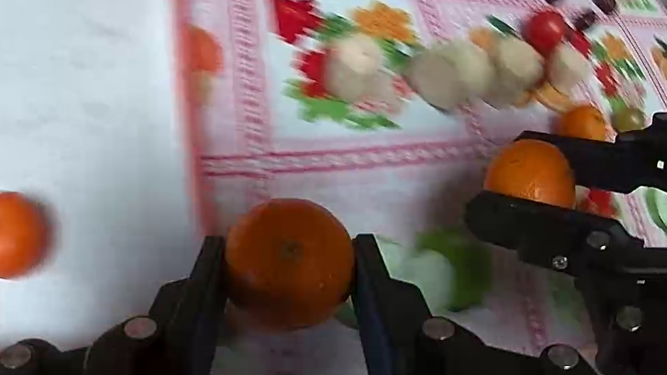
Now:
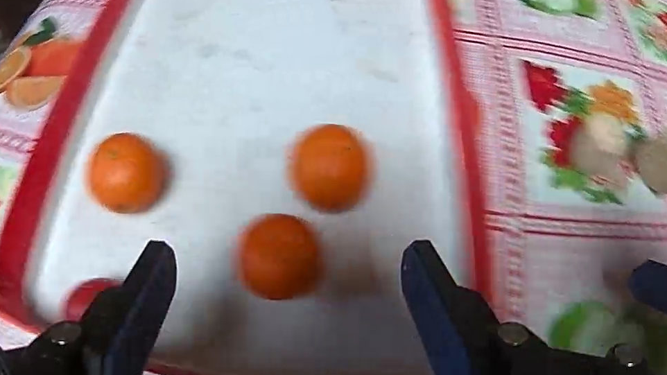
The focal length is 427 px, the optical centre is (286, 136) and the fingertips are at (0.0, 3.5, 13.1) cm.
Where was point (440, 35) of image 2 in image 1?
out of view
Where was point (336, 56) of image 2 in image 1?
[70, 23]
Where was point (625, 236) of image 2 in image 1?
[405, 161]
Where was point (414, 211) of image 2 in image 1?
[141, 166]
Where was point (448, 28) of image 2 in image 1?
out of view
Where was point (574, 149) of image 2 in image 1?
[330, 78]
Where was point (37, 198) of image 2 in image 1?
out of view
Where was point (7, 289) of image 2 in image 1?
out of view
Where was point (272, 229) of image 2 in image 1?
out of view
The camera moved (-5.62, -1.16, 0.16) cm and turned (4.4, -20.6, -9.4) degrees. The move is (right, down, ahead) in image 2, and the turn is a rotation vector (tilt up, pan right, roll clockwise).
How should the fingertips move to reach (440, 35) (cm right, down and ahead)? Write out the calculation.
In image 1: out of view, so can't triangulate
Estimated depth ~ 22.7 cm
Right of the camera ~ 8.8 cm
Down from the camera ~ -5.7 cm
Offset = (right, down, depth) - fingertips = (8.8, -5.7, 22.7) - (0.0, 3.5, 13.1) = (8.8, -9.2, 9.6) cm
Between the fingers? no
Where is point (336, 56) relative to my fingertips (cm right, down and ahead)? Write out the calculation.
In image 1: (70, 23)
Lens distortion: too large to triangulate
Estimated depth ~ 23.7 cm
Right of the camera = (x - centre x) * depth / focal length = (336 - 286) * 23.7 / 427 = 2.8 cm
Down from the camera = (y - centre y) * depth / focal length = (56 - 136) * 23.7 / 427 = -4.4 cm
Offset = (right, down, depth) - fingertips = (2.8, -4.4, 23.7) - (0.0, 3.5, 13.1) = (2.8, -7.9, 10.6) cm
Between the fingers? no
